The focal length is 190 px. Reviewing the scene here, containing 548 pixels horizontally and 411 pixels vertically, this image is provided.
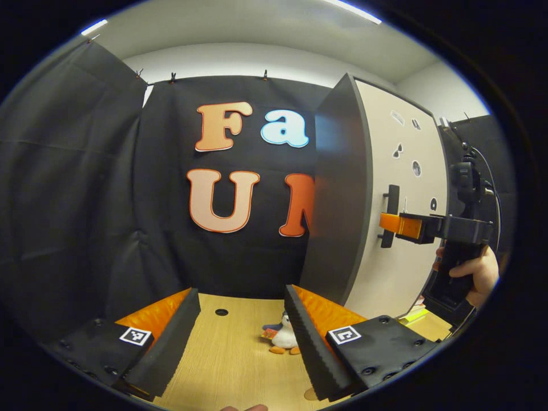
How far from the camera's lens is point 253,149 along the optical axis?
2.663 feet

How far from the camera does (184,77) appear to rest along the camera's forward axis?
0.75 m

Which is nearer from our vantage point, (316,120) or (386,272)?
(386,272)

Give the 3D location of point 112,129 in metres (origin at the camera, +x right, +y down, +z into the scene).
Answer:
(-0.662, -0.385, 0.477)

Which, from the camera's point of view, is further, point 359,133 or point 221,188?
point 221,188

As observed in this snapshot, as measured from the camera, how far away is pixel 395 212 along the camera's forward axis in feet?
1.05

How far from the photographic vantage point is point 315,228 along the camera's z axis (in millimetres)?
652

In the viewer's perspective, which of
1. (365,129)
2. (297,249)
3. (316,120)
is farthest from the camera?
(297,249)

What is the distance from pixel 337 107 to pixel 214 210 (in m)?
0.68

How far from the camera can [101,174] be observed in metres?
0.46

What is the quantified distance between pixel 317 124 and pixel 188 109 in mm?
654

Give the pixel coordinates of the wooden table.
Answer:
[230, 348]

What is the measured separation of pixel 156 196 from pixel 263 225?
526 millimetres

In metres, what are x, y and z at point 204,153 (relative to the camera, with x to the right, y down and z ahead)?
(-0.318, -0.278, 0.775)

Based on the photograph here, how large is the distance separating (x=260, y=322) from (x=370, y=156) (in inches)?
29.47

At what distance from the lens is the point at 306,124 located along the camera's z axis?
0.86 m

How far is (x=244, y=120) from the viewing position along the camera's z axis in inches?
31.96

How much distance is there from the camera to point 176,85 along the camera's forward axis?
73.9 centimetres

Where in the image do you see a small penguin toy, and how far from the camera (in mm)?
(282,338), 429 mm
